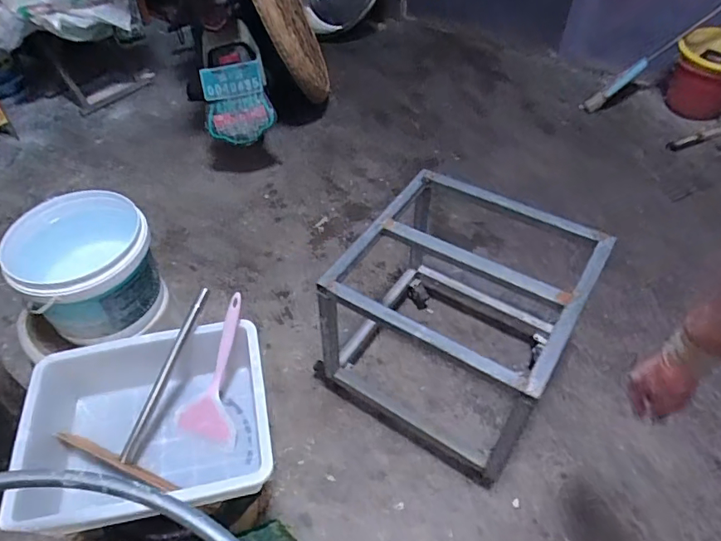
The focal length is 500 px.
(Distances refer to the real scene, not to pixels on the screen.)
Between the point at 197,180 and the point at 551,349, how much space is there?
129.8 cm

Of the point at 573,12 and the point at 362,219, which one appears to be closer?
the point at 362,219

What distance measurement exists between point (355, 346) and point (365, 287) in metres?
0.24

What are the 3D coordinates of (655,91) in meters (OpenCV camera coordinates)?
(1.031, -0.632, 1.862)

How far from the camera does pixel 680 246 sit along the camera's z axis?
153.9cm

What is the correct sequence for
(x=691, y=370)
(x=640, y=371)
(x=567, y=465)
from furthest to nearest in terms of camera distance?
(x=567, y=465), (x=640, y=371), (x=691, y=370)

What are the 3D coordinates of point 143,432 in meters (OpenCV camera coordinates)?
(-0.359, 0.267, 0.803)

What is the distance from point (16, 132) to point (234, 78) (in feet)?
3.67

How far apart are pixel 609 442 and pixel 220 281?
1.02m

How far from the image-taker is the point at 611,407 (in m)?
1.15

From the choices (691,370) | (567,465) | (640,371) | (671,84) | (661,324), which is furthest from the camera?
(671,84)

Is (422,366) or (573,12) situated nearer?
(422,366)

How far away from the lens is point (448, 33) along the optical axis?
231.0cm

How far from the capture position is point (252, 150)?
1808mm

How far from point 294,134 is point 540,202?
0.91 meters

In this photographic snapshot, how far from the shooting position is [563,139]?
5.881 ft

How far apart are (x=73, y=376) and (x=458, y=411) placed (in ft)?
2.55

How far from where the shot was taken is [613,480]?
106.1 cm

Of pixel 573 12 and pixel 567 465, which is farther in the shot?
pixel 573 12

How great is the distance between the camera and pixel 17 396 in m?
0.85

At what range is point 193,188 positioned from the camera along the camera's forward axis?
1638mm

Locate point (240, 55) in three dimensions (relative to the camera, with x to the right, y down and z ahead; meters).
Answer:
(-0.404, -0.716, 1.640)

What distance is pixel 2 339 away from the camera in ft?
4.09
